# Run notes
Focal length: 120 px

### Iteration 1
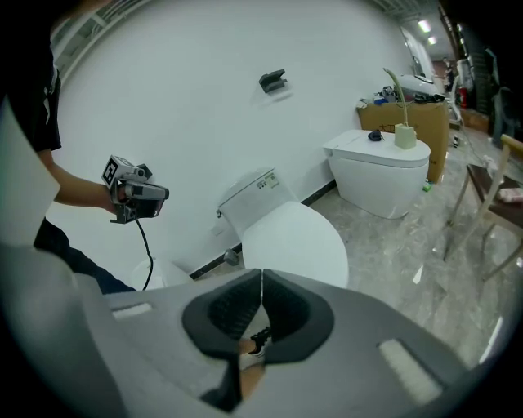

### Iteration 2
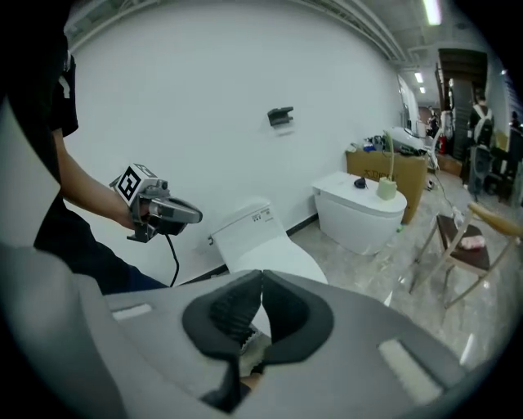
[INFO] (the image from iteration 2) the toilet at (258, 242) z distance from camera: 70.9 centimetres
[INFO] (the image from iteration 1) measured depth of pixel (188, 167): 76.1 centimetres
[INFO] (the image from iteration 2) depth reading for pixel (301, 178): 108.2 centimetres
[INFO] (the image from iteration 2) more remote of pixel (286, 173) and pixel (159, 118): pixel (286, 173)
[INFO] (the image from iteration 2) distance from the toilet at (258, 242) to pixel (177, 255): 72.3 centimetres
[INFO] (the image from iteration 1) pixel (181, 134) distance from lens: 65.9 centimetres
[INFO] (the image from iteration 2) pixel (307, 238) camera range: 118.2 centimetres
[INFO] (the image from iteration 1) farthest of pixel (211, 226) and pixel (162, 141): pixel (211, 226)
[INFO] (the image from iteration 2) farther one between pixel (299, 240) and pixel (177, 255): pixel (299, 240)
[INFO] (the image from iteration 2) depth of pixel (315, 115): 90.9 centimetres
